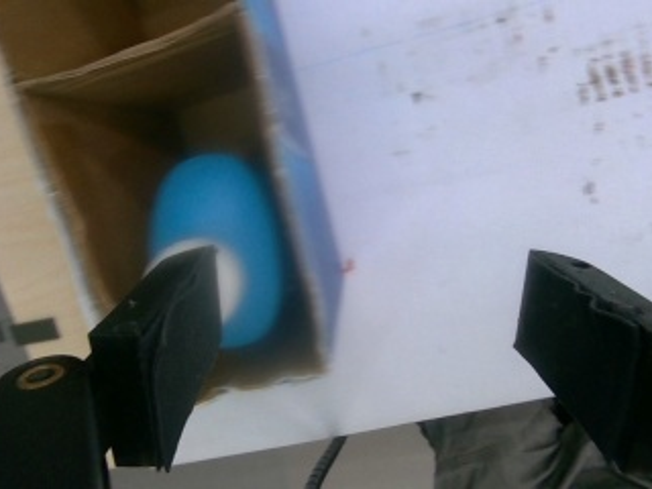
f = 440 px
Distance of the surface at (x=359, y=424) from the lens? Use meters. Approx. 0.375 meters.
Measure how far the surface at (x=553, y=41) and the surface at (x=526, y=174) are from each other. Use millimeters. Approx. 92 millimeters.
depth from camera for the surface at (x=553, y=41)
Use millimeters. Approx. 308 millimeters.
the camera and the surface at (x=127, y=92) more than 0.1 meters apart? Yes.
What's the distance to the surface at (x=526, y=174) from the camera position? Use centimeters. Approx. 32.7 centimeters.
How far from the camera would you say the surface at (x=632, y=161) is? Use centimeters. Approx. 32.1 centimeters.
